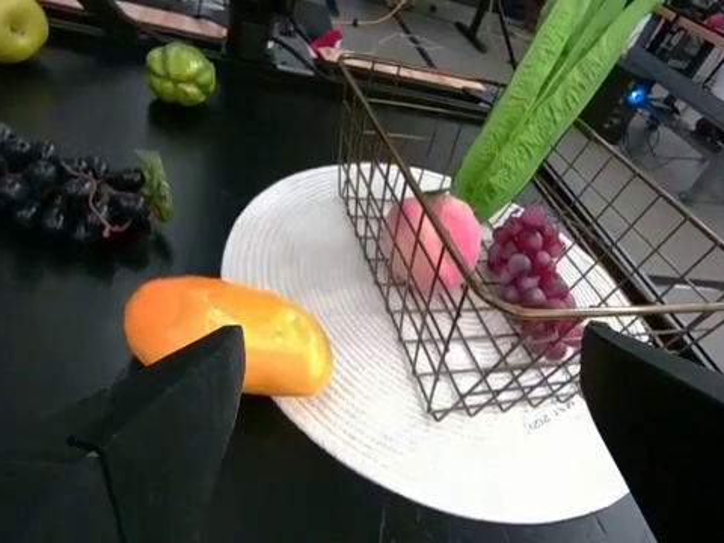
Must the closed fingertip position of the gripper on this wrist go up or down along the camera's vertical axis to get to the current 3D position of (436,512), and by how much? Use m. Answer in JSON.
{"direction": "down", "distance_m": 0.111}

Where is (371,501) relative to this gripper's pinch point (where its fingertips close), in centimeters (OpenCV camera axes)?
(-0.8, 10.2, 14.7)

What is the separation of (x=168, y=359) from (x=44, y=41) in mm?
548

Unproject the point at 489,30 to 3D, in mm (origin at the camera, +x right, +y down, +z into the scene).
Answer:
(1160, -2185, 4391)

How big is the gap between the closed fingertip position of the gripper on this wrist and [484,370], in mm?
252

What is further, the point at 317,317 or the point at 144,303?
the point at 317,317

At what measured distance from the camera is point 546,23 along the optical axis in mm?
413

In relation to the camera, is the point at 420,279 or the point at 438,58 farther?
the point at 438,58

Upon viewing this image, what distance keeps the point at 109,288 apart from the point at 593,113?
3542 millimetres

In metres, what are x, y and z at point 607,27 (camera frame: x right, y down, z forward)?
(0.207, -0.206, 0.404)

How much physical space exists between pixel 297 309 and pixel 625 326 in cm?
29.9

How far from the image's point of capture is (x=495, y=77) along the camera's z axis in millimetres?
3681

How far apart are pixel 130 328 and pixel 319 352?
9.9 cm

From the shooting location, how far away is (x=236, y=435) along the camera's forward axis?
0.264 m

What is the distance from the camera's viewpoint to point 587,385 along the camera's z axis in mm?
101

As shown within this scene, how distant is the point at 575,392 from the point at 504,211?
0.230 meters

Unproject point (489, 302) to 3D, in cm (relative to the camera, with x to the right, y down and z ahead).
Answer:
(5.4, 1.3, 20.7)

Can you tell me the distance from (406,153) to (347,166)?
0.097 meters

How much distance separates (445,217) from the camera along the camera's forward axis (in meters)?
0.344

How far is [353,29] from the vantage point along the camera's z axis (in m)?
3.589

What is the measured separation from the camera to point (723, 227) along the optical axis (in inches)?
110.40

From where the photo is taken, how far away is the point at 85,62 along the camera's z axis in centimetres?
52.6

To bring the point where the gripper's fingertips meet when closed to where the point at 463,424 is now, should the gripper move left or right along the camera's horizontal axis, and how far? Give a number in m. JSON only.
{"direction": "right", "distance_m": 0.050}

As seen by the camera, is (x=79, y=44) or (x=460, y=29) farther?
(x=460, y=29)

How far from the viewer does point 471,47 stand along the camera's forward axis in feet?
13.591

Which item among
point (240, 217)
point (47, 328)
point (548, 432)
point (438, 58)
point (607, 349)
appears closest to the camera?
point (607, 349)

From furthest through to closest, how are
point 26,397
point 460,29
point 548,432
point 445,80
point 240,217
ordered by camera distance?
point 460,29, point 445,80, point 240,217, point 548,432, point 26,397
